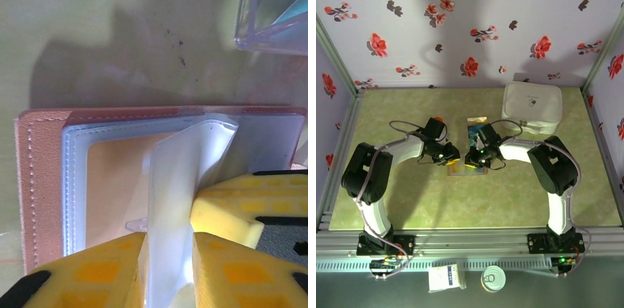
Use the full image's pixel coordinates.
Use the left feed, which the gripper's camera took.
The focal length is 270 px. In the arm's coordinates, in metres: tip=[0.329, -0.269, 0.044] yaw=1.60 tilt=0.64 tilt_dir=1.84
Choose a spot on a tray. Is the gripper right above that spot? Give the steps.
Tray: at (245, 17)
Spot straight below the gripper: (145, 206)
Offset right in the image ~ 0.057 m
Offset up in the image ~ 0.073 m
Image right, in the arm's axes = (cos(yaw), sin(yaw)) = (cos(1.60), sin(1.60)) = (-0.029, 1.000)
Image up, in the arm's axes = (-sin(yaw), cos(yaw)) = (-1.000, -0.029)
Move = offset right * image right + offset up * image up = 0.057 * (-0.029, 1.000) + 0.073 * (-1.000, -0.029) = (-0.075, 0.055) m
New position = tip + move = (0.329, -0.269) + (-0.075, 0.055) = (0.254, -0.214) m
Distance to move = sqrt((-0.075)**2 + 0.055**2) = 0.093 m
Lined up (within 0.02 m)? 0.093 >= 0.02, so no
